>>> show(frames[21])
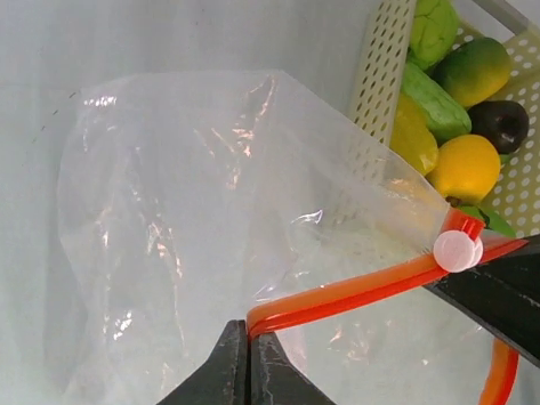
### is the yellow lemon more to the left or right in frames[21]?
right

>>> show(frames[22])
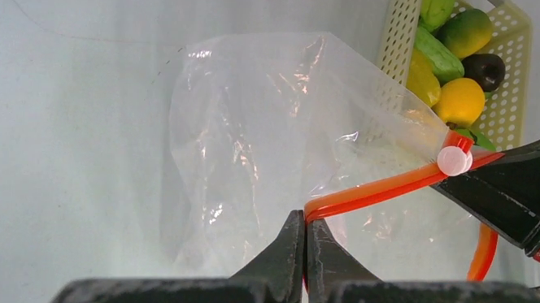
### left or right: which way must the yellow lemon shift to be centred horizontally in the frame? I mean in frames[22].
left

